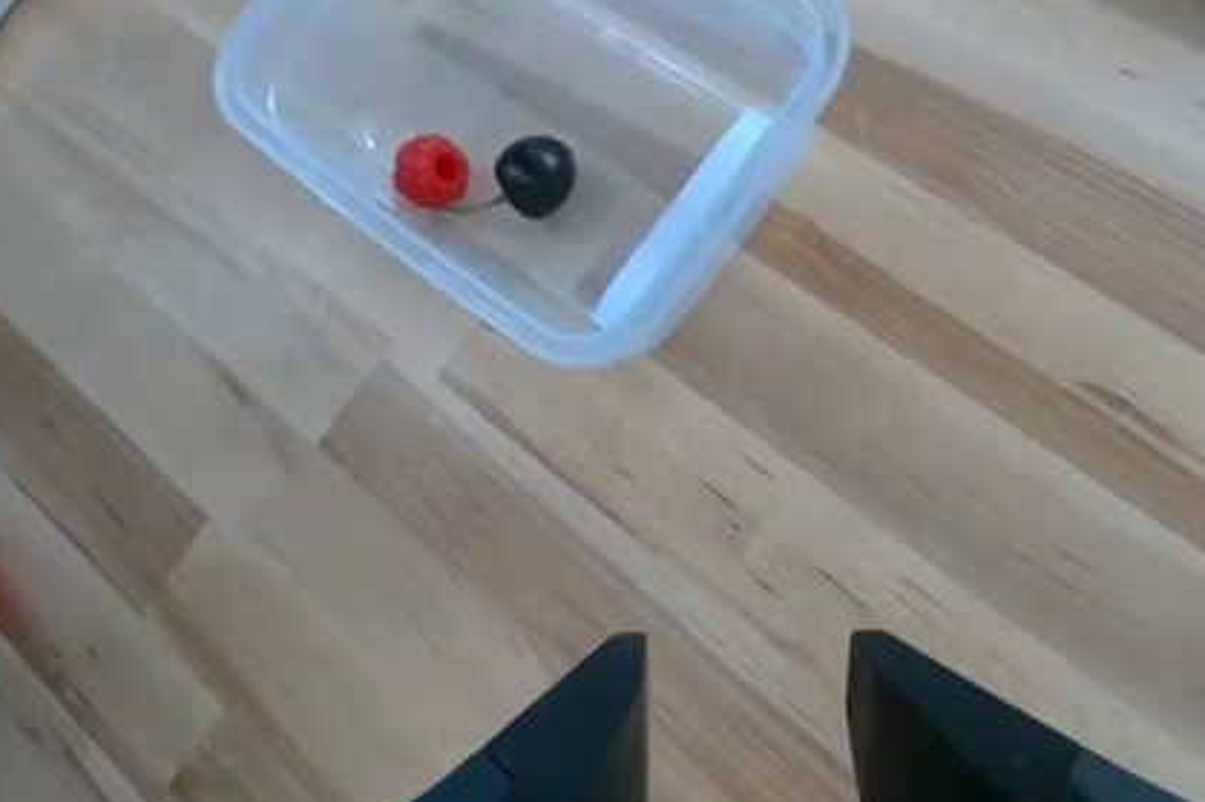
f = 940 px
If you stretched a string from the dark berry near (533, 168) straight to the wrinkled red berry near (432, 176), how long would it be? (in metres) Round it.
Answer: Roughly 0.04 metres
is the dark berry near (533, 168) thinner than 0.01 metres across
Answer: No
